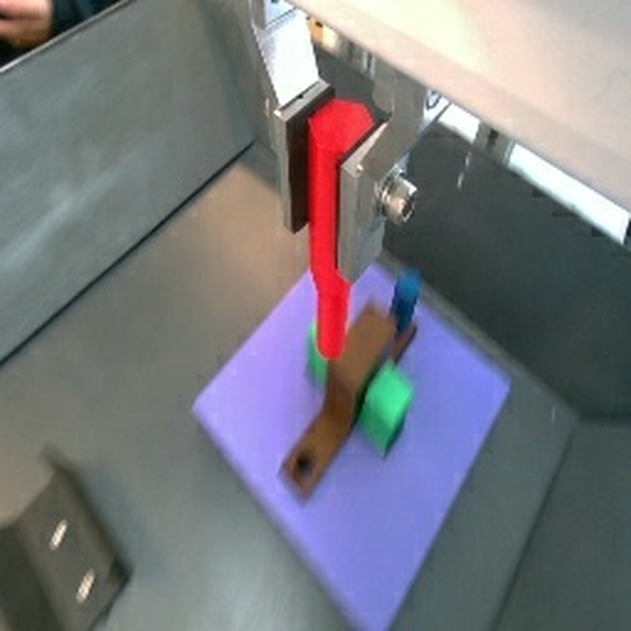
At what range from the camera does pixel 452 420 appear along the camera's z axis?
37.3cm

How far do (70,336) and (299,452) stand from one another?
0.32 m

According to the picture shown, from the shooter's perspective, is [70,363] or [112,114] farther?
[112,114]

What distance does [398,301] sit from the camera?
36.7cm

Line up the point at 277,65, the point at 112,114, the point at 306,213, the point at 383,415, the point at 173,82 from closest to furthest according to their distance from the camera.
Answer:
the point at 277,65
the point at 306,213
the point at 383,415
the point at 112,114
the point at 173,82

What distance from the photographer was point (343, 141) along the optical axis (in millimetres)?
123

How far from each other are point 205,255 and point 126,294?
0.358 ft

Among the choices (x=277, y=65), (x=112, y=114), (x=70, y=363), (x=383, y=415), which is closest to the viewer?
(x=277, y=65)

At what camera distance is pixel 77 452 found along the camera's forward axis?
0.42m

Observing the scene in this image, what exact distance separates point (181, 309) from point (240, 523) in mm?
217

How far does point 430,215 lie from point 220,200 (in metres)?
0.30

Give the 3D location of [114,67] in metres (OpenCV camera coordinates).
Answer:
(-0.262, -0.251, 0.515)

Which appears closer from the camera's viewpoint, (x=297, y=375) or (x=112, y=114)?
(x=297, y=375)

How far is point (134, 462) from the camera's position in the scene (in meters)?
0.41

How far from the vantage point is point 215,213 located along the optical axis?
1.847 ft

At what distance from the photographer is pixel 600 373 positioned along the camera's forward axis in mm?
388

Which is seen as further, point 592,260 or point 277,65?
point 592,260

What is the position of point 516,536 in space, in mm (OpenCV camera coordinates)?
(207, 165, 379)

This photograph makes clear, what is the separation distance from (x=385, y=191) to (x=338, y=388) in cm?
22.4

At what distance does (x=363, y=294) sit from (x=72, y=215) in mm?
381

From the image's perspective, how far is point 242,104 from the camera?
24.11 inches

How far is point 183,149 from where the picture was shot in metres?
0.56

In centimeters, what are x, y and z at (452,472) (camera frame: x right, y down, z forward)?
(13.2, 10.8, 35.2)
